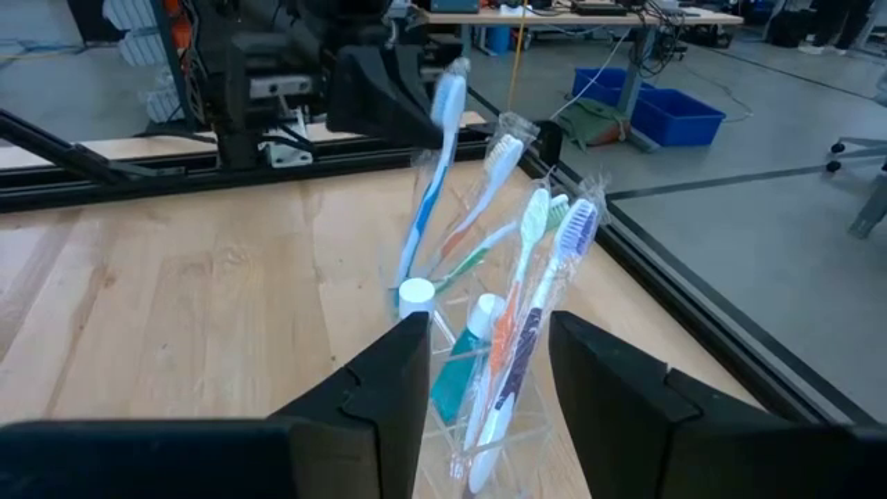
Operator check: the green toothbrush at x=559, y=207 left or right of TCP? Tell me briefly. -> Right, that's it.
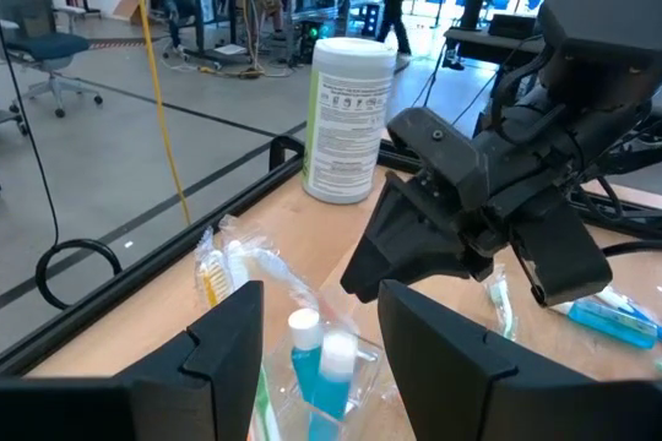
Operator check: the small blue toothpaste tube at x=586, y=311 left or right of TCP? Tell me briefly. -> Right, that's it.
